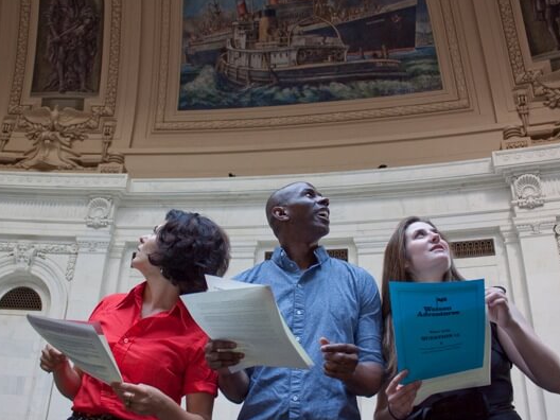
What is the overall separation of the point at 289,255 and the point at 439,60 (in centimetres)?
1008

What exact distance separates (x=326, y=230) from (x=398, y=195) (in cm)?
756

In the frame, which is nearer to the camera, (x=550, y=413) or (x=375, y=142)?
(x=550, y=413)

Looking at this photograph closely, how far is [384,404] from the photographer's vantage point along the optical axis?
2.81m

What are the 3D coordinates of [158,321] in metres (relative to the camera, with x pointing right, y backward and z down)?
(-0.62, -2.99, 0.57)

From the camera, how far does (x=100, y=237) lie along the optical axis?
10960 mm

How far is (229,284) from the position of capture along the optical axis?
98.0 inches

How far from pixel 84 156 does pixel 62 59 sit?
2.72m

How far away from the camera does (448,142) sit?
11570 mm

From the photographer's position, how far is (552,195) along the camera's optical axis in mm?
9721

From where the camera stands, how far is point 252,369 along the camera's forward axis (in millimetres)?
3086

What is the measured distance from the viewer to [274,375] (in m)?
2.91

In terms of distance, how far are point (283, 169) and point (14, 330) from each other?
19.5ft

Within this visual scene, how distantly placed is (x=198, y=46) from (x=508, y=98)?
269 inches

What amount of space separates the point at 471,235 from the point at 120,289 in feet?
20.9

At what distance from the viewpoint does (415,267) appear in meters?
3.16

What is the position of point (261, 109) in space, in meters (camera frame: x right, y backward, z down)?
(-0.41, -12.91, -2.22)

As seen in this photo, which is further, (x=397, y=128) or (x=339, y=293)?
(x=397, y=128)

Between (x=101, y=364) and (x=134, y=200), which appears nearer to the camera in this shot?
(x=101, y=364)

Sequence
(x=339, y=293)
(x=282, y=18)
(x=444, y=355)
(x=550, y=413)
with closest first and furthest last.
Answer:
(x=444, y=355)
(x=339, y=293)
(x=550, y=413)
(x=282, y=18)

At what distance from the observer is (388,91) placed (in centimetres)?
1250

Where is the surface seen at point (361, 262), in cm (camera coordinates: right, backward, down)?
(142, -1018, 92)

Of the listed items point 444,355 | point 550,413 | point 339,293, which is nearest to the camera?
point 444,355
